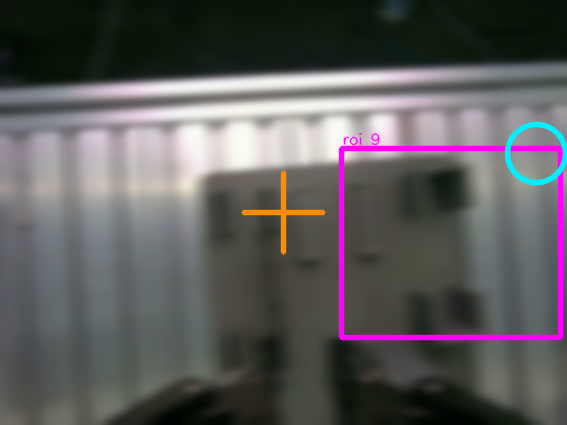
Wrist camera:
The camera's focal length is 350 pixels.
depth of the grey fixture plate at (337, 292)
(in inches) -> The image puts the grey fixture plate at (337, 292) at a depth of 11.0 in.
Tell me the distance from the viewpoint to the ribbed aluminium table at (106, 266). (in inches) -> From the viewpoint of this photo, the ribbed aluminium table at (106, 266) is 11.1 in away.
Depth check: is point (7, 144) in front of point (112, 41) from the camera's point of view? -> yes
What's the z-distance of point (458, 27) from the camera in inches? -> The camera depth at point (458, 27) is 46.0 in.
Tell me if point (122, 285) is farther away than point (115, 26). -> no
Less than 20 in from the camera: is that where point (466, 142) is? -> yes
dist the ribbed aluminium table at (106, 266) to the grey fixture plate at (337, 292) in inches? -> The estimated distance from the grey fixture plate at (337, 292) to the ribbed aluminium table at (106, 266) is 7.4 in.
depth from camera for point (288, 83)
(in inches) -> The camera's distance to point (288, 83) comes out to 11.5 in.
